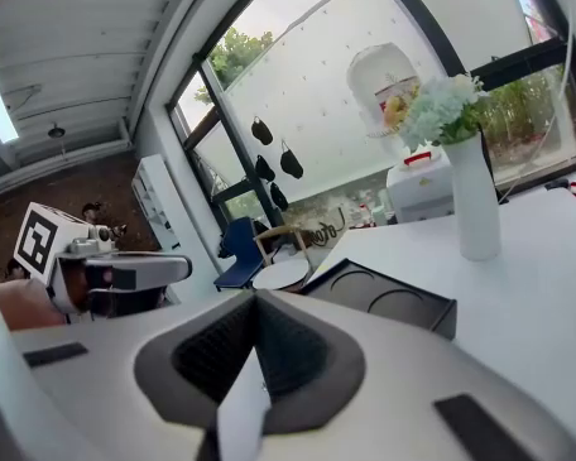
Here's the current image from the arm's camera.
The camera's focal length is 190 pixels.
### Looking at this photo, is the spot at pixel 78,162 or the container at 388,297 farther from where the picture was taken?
spot at pixel 78,162

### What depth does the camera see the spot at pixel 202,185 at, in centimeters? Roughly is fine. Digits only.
226

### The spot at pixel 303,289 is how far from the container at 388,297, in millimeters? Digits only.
163

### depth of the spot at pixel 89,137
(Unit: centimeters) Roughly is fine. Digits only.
170

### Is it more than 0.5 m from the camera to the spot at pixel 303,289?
No

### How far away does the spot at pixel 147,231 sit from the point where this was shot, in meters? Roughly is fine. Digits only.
2.56

